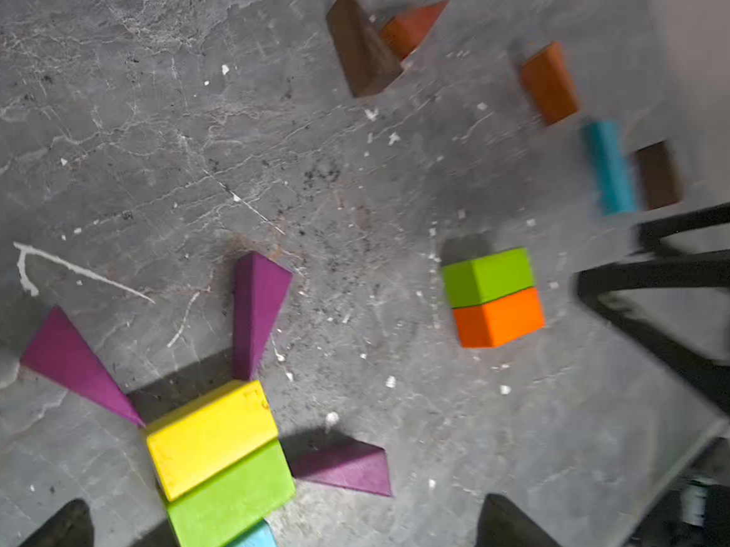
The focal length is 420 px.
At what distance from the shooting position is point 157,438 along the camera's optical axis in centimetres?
17.2

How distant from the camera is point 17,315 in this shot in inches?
6.65

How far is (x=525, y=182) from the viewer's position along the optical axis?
413 millimetres

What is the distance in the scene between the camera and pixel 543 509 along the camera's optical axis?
0.36 metres

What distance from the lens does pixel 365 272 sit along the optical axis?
0.957ft

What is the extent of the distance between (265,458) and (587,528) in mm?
315

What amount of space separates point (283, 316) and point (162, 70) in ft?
0.50

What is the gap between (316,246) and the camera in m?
0.27

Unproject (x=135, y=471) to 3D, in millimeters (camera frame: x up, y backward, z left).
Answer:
(-93, -189, 114)

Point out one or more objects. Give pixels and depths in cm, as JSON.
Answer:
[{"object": "orange brick", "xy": [498, 326], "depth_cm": 31.5}, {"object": "brown wedge", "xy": [361, 47], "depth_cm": 29.4}]

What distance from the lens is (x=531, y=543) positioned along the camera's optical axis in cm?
8.3

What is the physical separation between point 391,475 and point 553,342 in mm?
198

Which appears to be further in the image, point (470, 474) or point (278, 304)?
point (470, 474)

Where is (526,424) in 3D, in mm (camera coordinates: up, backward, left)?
(-113, -361, -124)

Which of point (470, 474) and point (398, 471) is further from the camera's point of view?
point (470, 474)

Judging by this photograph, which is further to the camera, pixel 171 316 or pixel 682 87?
pixel 682 87

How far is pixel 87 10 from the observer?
0.689 ft

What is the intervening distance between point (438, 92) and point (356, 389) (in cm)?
23.6
